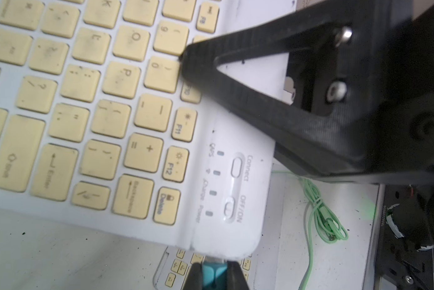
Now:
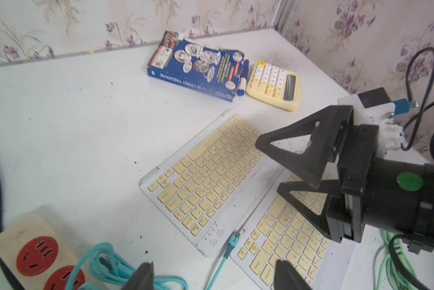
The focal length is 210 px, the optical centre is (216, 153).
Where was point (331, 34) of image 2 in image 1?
hidden
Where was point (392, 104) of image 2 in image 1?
moved
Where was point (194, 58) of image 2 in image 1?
hidden
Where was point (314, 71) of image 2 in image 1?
hidden
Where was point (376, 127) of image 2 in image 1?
moved
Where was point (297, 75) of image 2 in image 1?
hidden
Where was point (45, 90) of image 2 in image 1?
out of view
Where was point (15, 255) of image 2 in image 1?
out of view
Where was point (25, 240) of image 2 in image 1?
out of view
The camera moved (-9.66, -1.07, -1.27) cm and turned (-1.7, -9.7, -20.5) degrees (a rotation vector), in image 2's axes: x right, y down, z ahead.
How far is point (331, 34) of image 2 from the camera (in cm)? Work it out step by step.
Match in image 1: hidden, so can't triangulate
Depth by eye ≈ 66.0 cm
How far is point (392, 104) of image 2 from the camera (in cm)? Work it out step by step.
Match in image 1: it moved, so can't triangulate
Depth by eye ≈ 21.1 cm
